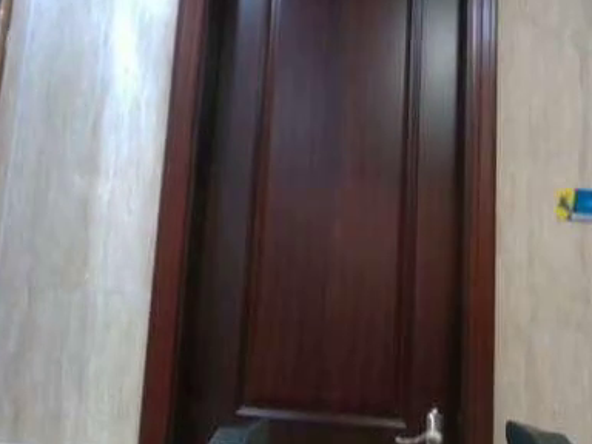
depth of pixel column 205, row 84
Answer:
Approx. 1.3 m
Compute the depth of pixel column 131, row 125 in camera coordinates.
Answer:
Approx. 1.3 m
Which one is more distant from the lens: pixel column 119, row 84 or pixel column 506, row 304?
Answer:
Pixel column 119, row 84
